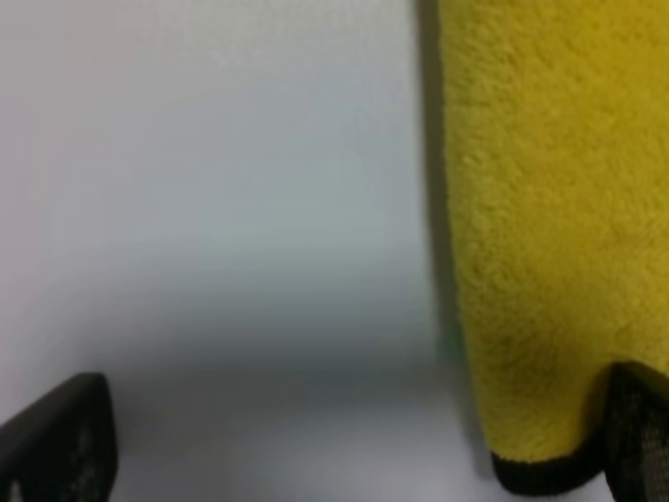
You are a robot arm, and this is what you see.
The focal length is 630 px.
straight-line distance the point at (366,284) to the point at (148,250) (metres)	0.039
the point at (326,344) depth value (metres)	0.121
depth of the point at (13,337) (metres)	0.115
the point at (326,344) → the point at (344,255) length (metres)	0.019
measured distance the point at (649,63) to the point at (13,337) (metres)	0.118
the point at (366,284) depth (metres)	0.117
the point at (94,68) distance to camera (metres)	0.100
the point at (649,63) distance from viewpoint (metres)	0.104
